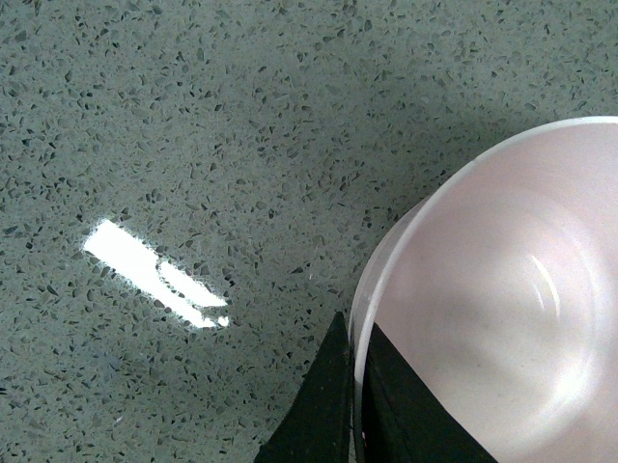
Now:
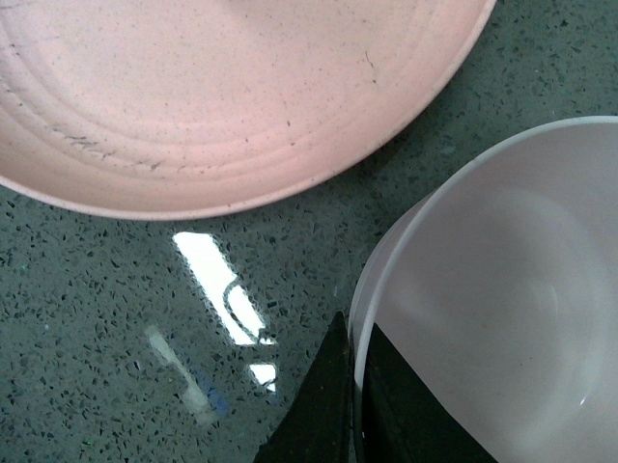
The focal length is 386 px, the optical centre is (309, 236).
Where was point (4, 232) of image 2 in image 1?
out of view
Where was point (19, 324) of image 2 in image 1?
out of view
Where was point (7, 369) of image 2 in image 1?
out of view
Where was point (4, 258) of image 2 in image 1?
out of view
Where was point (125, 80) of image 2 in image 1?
out of view
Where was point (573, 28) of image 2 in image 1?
out of view
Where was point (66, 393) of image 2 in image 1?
out of view
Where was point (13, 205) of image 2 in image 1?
out of view
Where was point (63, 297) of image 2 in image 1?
out of view
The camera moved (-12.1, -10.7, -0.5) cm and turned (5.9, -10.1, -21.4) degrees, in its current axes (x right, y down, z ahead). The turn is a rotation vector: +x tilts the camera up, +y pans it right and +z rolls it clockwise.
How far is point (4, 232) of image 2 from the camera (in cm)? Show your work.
In image 1: out of view, so can't triangulate
Depth: about 14.9 cm
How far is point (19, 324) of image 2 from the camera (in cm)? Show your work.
In image 1: out of view, so can't triangulate
Depth: about 14.5 cm
